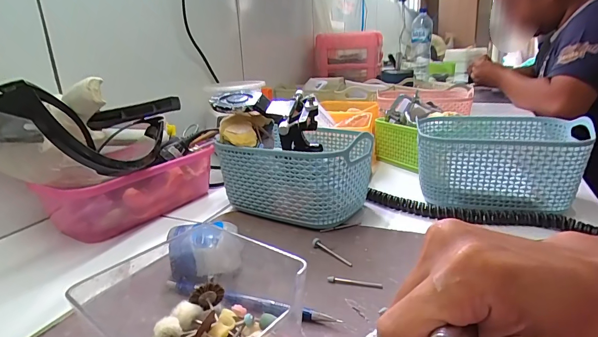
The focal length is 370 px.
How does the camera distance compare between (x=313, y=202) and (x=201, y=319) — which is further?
(x=313, y=202)

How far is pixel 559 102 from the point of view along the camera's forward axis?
868mm

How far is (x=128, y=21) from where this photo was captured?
614mm

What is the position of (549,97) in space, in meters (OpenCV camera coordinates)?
(0.598, -0.170, 0.877)

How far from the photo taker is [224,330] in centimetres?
22.2

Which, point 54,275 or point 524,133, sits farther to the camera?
point 524,133

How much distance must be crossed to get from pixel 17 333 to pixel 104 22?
0.52 m

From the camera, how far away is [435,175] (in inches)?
15.76

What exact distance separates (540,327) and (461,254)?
0.130ft

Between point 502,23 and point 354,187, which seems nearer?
point 354,187

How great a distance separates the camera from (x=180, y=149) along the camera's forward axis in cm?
44.4

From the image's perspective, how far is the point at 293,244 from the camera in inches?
14.21

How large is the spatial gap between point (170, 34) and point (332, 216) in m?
0.45

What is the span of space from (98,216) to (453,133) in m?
0.43

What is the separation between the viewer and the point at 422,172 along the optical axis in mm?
418

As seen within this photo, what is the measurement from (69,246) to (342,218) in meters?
0.28

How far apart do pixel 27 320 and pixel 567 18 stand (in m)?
1.34

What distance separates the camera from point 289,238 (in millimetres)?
370

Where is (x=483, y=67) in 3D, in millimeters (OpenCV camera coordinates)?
(563, -310, 1123)

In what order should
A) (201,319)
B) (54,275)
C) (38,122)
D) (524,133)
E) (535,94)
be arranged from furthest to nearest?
1. (535,94)
2. (524,133)
3. (54,275)
4. (38,122)
5. (201,319)

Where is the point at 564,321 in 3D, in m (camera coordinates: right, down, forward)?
(0.107, 0.062, 0.148)

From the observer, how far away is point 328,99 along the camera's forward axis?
82.6 cm

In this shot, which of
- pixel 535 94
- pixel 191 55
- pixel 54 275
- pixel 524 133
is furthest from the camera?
pixel 535 94
